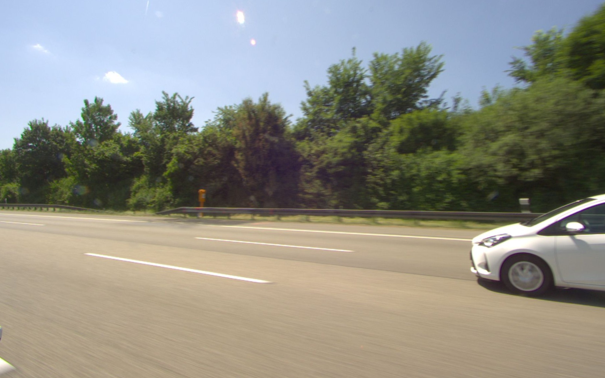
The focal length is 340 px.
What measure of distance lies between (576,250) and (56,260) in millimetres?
10135

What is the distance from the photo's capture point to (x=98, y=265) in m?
7.43

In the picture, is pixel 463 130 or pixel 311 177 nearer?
pixel 463 130

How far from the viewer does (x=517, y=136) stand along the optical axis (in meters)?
19.2

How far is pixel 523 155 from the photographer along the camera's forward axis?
1909 centimetres

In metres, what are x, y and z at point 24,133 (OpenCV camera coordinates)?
(-42.30, -8.08, 52.71)

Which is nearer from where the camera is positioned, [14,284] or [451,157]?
[14,284]

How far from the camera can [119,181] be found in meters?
42.1

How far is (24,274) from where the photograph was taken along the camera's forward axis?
22.1ft

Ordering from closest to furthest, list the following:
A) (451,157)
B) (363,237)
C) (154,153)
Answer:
(363,237) < (451,157) < (154,153)

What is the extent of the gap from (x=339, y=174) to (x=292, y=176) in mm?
4509

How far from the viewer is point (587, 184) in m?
16.6

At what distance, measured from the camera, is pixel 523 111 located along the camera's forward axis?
63.1 feet

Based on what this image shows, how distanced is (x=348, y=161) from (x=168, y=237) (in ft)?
50.2

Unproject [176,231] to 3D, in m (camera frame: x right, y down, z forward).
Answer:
(-5.29, 1.74, 14.43)

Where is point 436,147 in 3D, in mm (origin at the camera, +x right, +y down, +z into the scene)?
(8931, -2648, 22816)

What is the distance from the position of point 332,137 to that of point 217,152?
10.7m

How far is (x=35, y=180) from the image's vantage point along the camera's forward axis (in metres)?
51.0

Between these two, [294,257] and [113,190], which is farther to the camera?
[113,190]

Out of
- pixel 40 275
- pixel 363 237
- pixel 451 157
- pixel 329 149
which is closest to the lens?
pixel 40 275

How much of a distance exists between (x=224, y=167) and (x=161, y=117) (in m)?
14.0

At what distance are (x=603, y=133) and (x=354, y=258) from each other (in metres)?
20.2

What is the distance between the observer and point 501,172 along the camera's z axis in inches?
706
